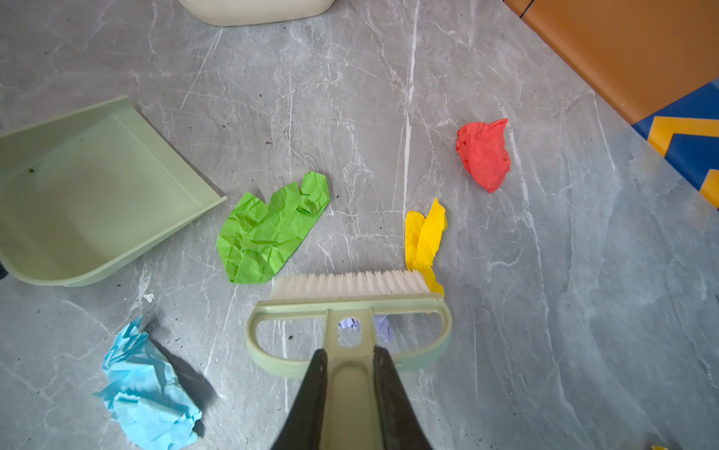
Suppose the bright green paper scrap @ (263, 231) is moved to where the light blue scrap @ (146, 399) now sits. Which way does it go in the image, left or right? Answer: left
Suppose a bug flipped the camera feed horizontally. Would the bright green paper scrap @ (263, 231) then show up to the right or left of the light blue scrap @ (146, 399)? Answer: left
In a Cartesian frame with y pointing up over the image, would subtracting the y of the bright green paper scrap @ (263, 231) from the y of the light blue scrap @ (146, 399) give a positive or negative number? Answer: negative
